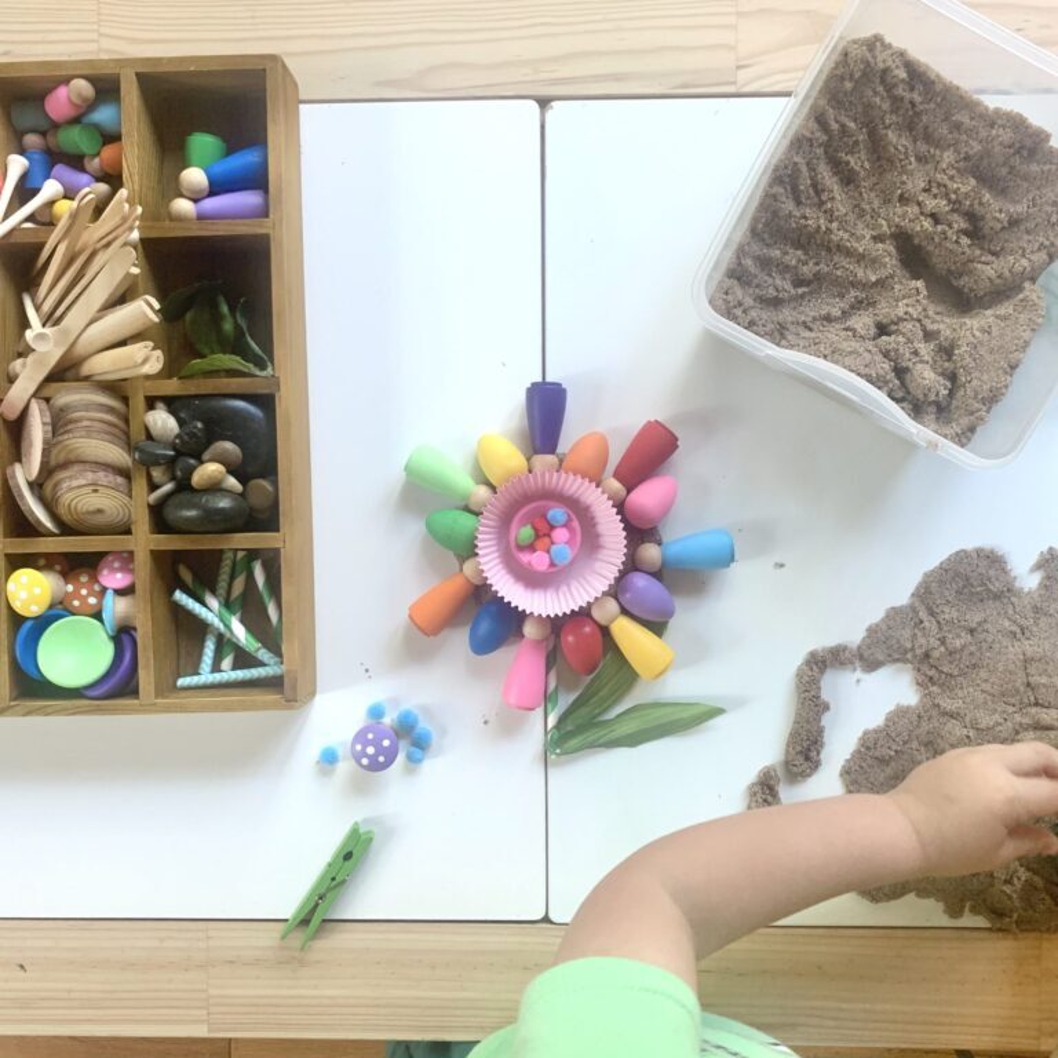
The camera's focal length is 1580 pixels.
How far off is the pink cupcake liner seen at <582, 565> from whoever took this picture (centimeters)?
Estimated at 84.3 centimeters.

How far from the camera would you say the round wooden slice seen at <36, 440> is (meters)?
Roughly 0.802 meters.

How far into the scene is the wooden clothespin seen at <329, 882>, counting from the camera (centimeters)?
About 84.2 centimeters from the camera.

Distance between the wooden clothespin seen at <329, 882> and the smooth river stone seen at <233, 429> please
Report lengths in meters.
0.246 meters or so.

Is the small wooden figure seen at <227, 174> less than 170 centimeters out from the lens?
yes

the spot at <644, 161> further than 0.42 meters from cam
yes

